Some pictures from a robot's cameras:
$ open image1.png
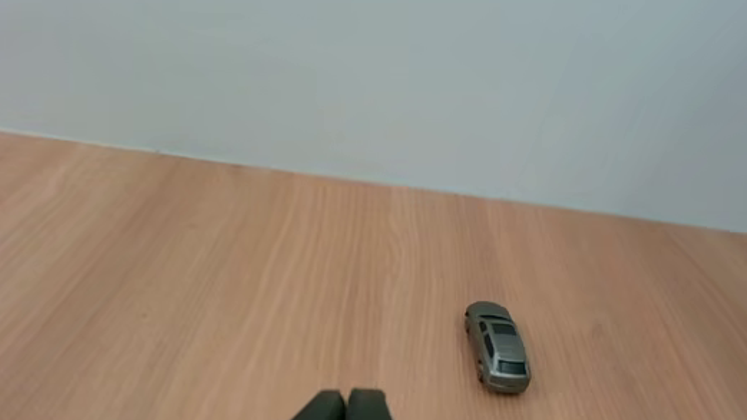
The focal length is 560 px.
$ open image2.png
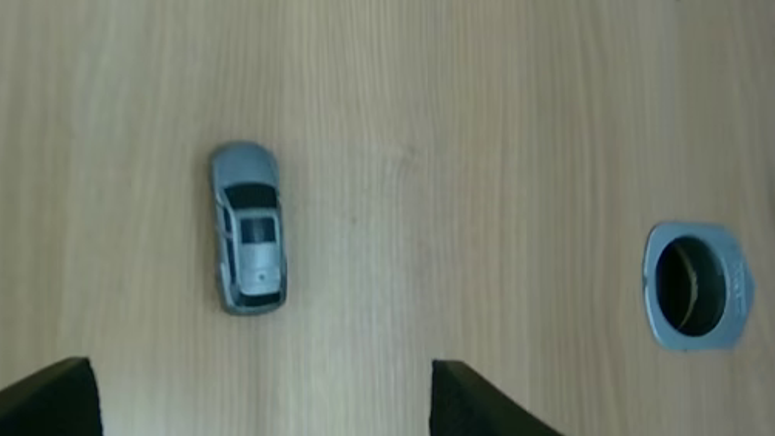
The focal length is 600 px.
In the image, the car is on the left.
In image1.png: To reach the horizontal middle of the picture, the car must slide left.
